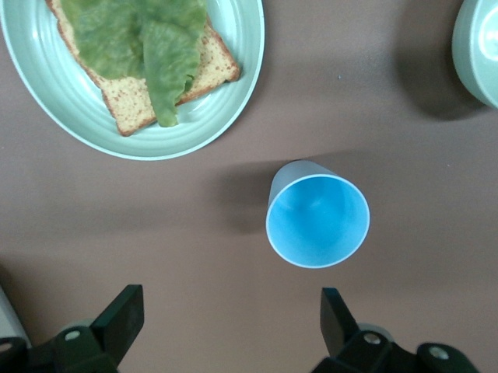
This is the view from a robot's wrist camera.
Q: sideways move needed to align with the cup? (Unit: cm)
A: 8 cm right
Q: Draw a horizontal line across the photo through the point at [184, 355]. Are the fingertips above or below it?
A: above
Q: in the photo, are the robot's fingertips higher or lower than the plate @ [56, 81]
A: lower
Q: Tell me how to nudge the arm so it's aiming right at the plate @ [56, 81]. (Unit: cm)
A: 15 cm left, then 14 cm up
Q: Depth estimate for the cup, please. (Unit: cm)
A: 30 cm
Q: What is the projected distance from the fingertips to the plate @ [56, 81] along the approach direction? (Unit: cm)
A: 10 cm
